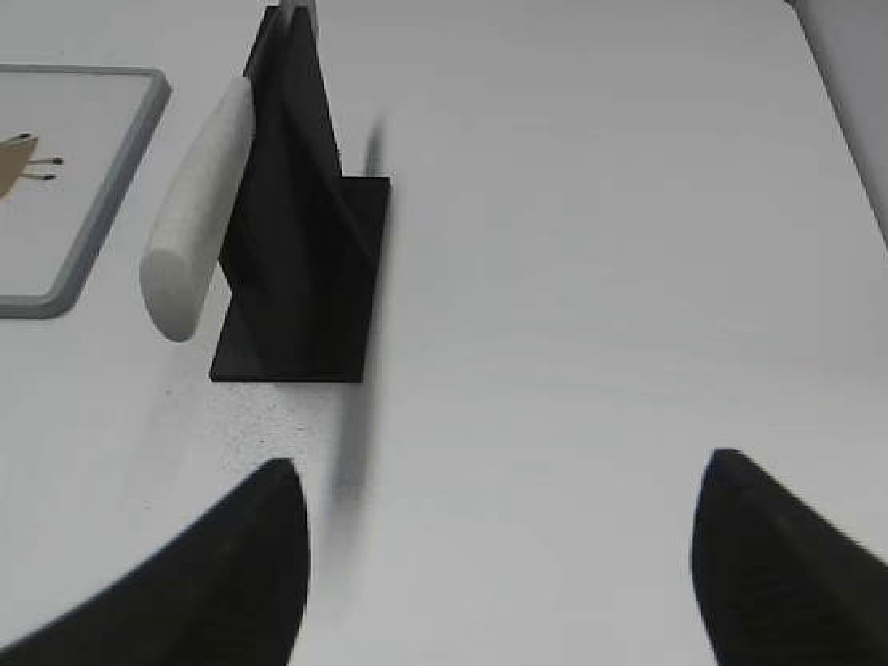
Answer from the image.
<question>To pick up the handle @ <186, 238>, how wide is it across? Round it.</question>
<answer>1 inch</answer>
<question>How much distance separates the camera from the handle @ <186, 238>? Round it.</question>
<answer>10 inches</answer>
